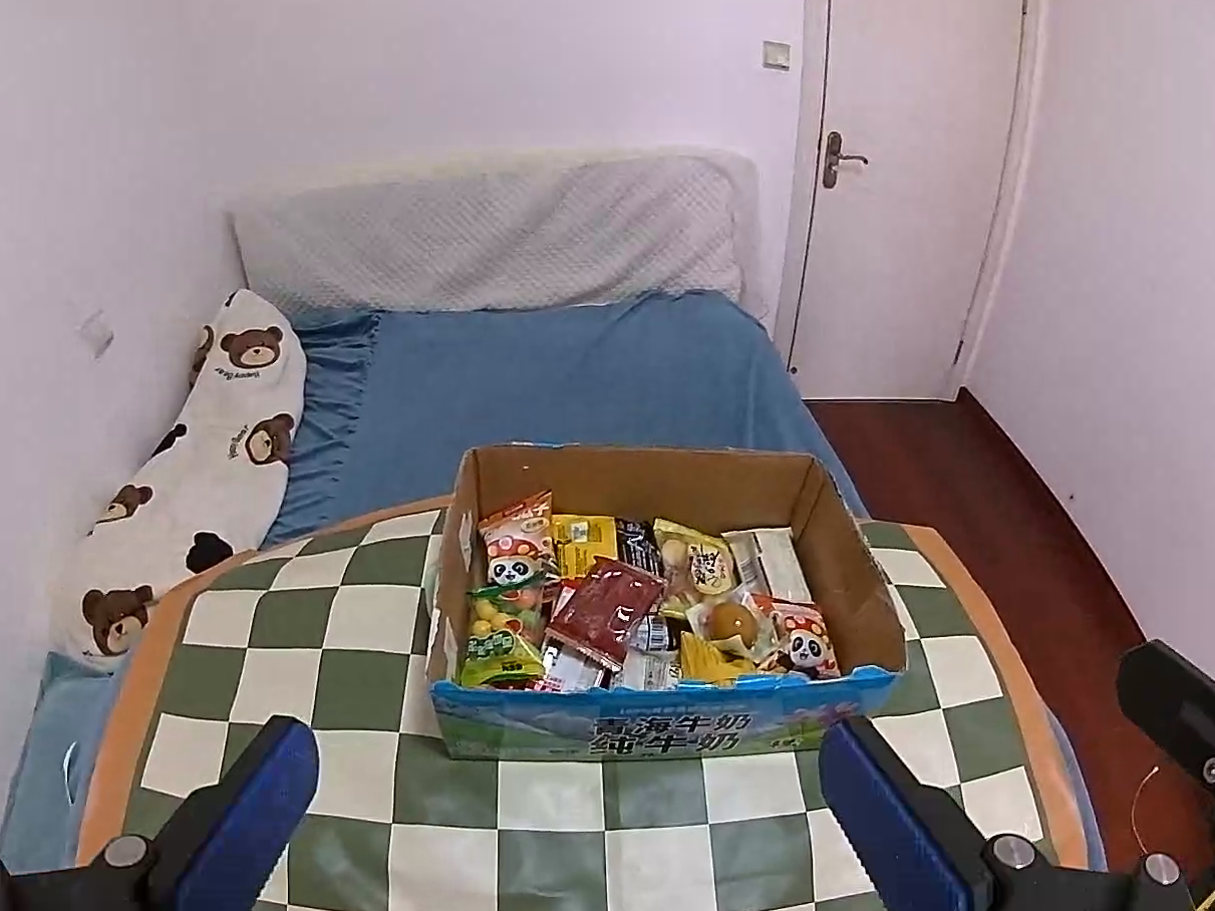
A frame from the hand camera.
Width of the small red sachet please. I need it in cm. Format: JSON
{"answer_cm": 5.5}
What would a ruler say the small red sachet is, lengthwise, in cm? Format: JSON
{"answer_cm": 8.0}
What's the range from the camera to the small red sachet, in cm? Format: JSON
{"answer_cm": 47.7}
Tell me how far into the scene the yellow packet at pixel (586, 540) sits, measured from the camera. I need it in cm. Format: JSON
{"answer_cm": 54.0}
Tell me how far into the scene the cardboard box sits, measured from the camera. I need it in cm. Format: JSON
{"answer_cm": 56.3}
